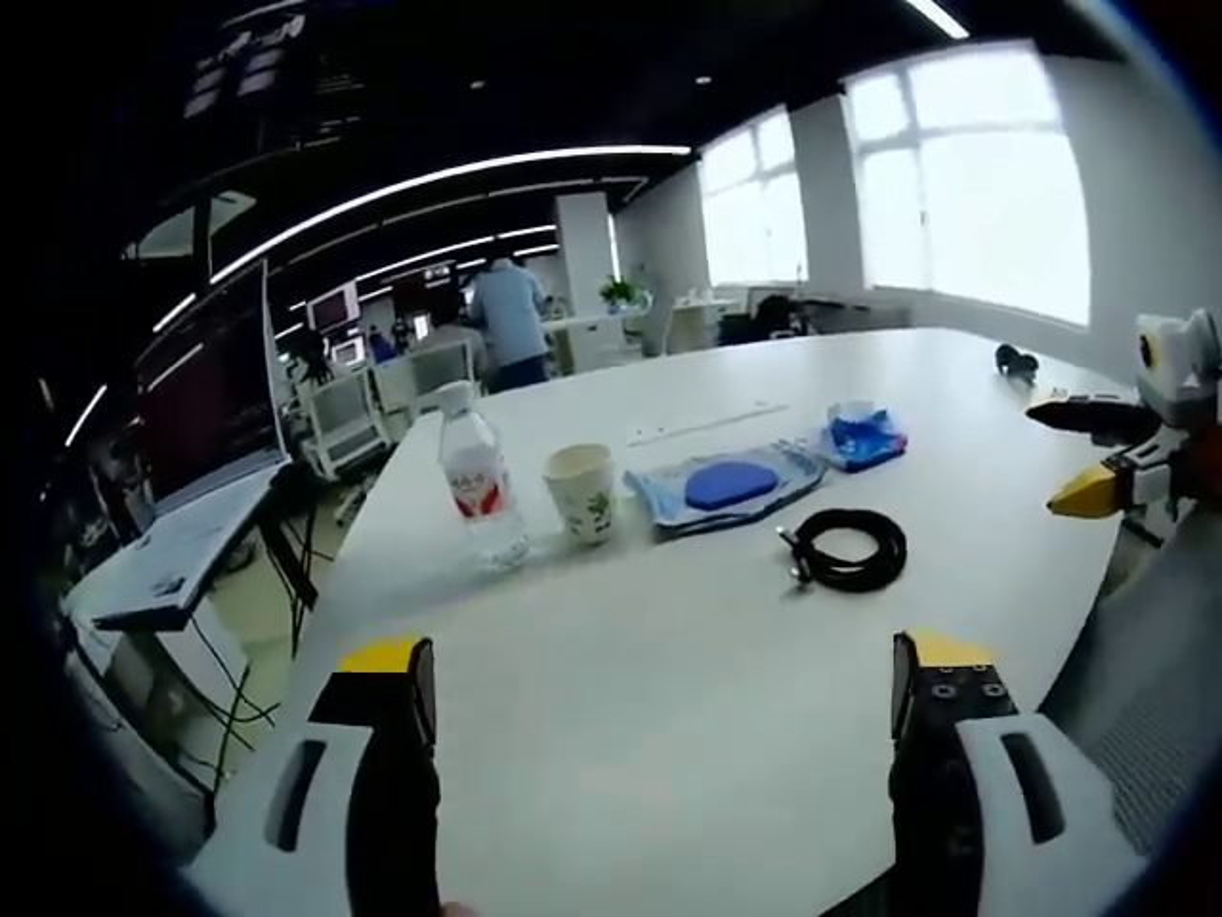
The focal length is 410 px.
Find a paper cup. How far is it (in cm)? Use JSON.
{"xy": [579, 476], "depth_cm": 34.5}
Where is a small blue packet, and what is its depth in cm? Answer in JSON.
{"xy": [860, 438], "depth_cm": 49.2}
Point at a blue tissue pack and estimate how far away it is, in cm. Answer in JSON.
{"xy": [732, 488], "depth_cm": 42.9}
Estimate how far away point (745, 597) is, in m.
0.298
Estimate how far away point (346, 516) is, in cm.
232.3
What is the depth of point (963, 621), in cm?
22.2
